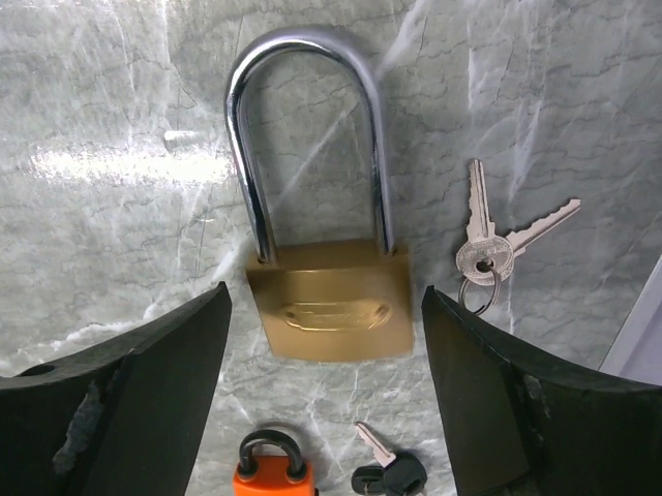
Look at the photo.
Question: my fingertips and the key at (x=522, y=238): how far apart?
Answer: 0.073m.

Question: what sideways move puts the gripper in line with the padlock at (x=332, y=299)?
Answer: Right 0.003m.

